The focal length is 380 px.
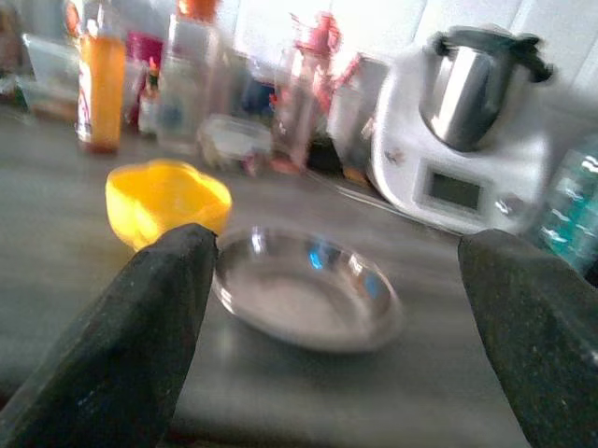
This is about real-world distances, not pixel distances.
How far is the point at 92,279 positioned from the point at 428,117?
1.936ft

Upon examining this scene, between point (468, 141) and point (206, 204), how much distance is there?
1.510 feet

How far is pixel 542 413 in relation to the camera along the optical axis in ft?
0.221

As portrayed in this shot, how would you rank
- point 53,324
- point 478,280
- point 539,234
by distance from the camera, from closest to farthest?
point 478,280
point 53,324
point 539,234

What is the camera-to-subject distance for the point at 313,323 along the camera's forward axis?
0.305 metres

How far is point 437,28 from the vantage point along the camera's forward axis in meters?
0.771

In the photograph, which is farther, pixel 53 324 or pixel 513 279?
pixel 53 324

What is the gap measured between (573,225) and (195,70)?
58.5cm

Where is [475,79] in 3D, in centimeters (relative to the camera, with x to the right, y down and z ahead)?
(28.3, -22.0, 60.1)

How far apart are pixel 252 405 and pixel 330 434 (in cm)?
4.9

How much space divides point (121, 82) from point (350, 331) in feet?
1.436

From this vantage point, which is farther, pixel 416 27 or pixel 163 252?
pixel 416 27

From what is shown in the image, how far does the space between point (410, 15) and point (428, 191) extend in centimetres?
40.1

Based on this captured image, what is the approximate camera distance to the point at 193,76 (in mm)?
617

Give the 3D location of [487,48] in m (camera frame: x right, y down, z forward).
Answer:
(0.292, -0.261, 0.580)

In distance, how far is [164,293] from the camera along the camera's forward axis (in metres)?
0.068

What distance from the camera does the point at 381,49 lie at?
78.6cm

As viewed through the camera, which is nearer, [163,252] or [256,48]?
[163,252]

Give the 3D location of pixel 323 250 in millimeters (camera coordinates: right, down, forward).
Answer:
(25, 32, 366)

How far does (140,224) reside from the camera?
0.950ft

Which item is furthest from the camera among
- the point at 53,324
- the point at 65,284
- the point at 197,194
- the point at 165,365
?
the point at 197,194

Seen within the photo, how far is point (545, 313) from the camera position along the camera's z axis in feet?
0.216

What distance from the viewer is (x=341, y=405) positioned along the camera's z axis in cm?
23.8
